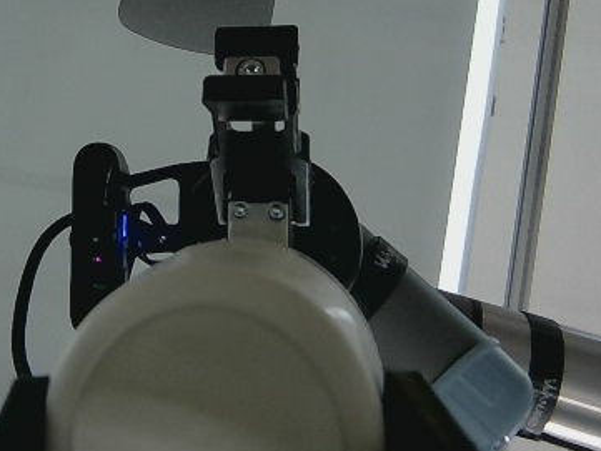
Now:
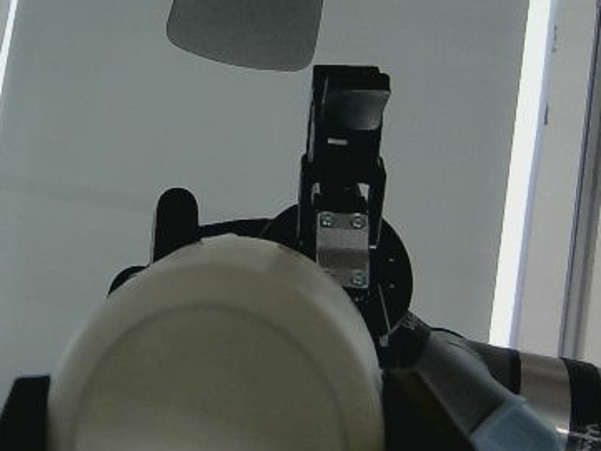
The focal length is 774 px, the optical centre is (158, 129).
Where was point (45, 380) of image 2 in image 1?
on the gripper
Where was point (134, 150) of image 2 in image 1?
[84, 135]
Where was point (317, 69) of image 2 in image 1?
moved
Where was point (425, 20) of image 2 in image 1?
[377, 10]
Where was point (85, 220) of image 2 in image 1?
[34, 205]
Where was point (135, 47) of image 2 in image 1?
[87, 30]
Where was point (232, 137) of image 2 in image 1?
[183, 123]
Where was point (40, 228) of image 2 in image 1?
out of view
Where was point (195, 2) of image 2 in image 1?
out of view
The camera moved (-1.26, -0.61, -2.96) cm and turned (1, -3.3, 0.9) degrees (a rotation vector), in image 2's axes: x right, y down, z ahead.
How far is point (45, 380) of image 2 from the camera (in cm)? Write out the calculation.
In image 1: it moves with the camera, so can't triangulate
Depth ≈ 14.8 cm
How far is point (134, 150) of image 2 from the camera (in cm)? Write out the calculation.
In image 1: (84, 135)
Lens distortion: small
With the camera's turn undone = (84, 135) rotated by (-1, 3.3, -0.9) degrees = (129, 149)
Disparity in x = 129 - 134 = -5 px, too small to triangulate
Depth ≈ 252.6 cm
